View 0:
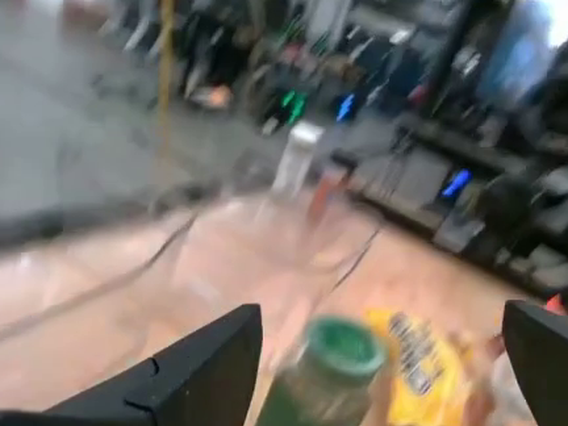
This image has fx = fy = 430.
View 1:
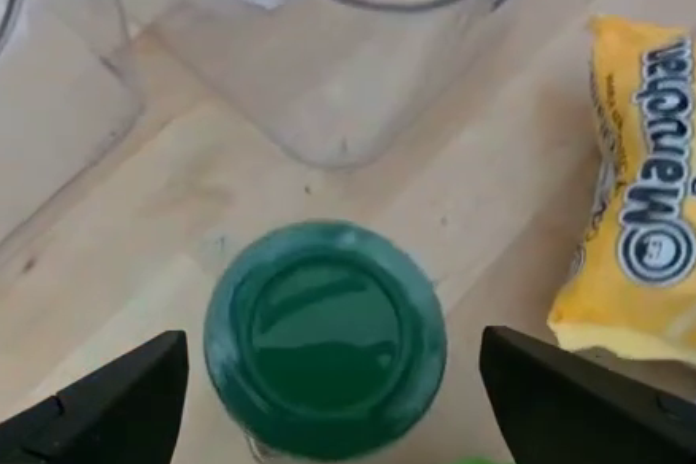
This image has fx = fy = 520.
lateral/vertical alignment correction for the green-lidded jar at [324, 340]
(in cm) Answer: 0.3 left; 1.0 up
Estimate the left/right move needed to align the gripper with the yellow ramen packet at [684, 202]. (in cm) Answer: 12.0 right
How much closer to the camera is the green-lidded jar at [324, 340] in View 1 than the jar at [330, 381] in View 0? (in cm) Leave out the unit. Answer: 11.3
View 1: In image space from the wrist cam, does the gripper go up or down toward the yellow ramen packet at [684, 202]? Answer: up
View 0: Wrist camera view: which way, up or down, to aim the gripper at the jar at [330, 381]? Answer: down
